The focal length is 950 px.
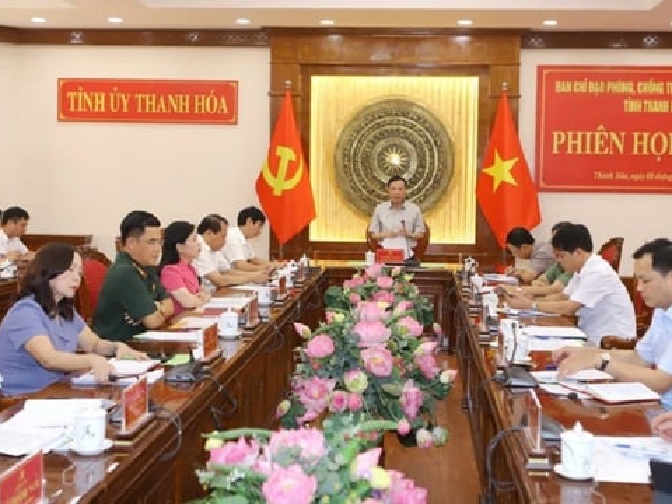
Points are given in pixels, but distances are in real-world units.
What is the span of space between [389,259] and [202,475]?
5386 millimetres

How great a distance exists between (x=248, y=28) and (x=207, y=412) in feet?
18.0

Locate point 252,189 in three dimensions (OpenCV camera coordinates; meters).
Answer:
(-0.70, -0.52, 7.98)

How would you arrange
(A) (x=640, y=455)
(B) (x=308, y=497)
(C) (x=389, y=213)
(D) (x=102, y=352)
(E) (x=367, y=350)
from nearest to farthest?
(B) (x=308, y=497), (A) (x=640, y=455), (E) (x=367, y=350), (D) (x=102, y=352), (C) (x=389, y=213)

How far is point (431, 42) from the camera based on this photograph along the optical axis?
7.62 metres

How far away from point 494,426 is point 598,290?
1.84m

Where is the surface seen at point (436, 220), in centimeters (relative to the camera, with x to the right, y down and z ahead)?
(84, -26, 795)

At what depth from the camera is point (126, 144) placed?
8054 mm

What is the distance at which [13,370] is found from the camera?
2962mm

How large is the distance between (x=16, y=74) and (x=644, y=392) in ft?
22.1

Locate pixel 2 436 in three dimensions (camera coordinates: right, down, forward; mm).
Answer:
(-724, 399, 2083)

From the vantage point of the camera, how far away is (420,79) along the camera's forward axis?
783 cm

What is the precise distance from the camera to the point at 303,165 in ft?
25.0

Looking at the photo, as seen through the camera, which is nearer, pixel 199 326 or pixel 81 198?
pixel 199 326

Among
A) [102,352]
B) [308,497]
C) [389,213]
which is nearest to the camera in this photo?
[308,497]

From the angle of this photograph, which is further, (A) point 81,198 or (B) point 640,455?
(A) point 81,198

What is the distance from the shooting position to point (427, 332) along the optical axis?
603cm

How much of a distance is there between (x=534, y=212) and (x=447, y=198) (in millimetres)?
760

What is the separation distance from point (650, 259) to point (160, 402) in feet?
4.93

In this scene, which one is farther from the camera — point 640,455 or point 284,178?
point 284,178

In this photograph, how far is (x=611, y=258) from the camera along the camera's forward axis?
22.5 ft

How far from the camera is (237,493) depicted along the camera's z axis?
1.24 meters

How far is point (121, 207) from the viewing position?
318 inches
